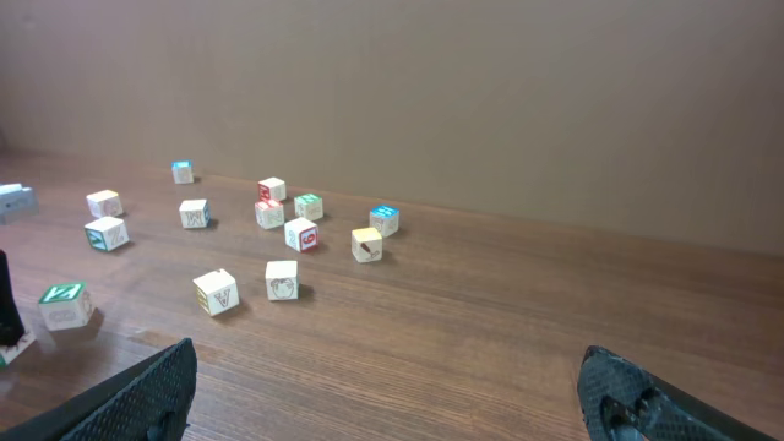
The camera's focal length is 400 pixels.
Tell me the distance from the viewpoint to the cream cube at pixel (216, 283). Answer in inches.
15.1in
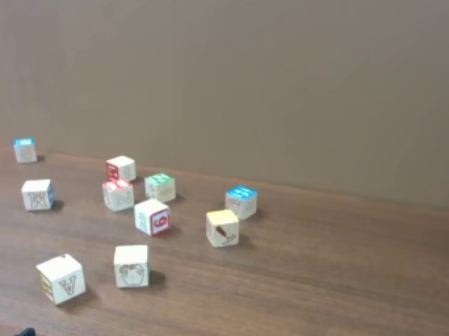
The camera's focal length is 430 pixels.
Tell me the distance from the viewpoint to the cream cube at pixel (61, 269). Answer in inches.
15.1in
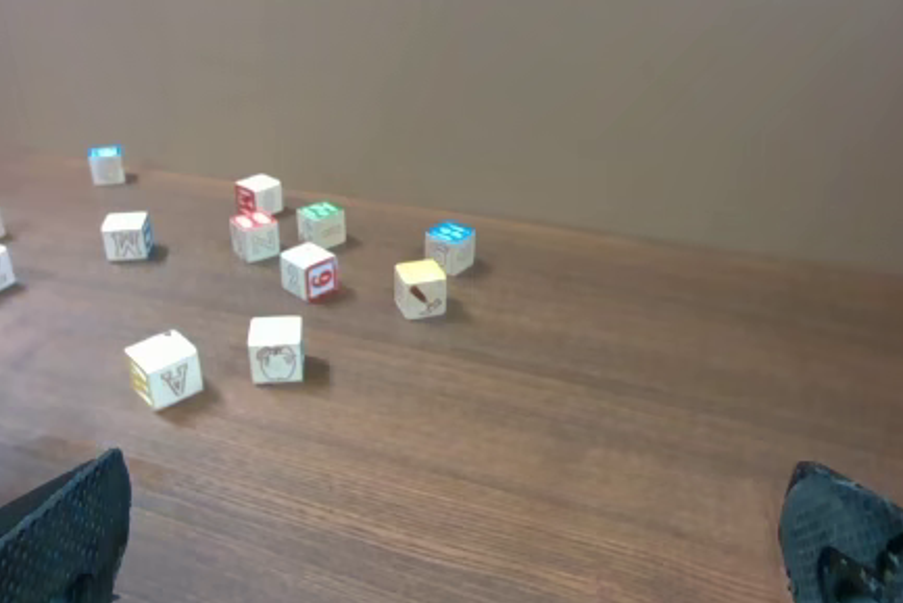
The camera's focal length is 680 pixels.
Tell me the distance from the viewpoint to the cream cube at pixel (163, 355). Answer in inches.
15.0in
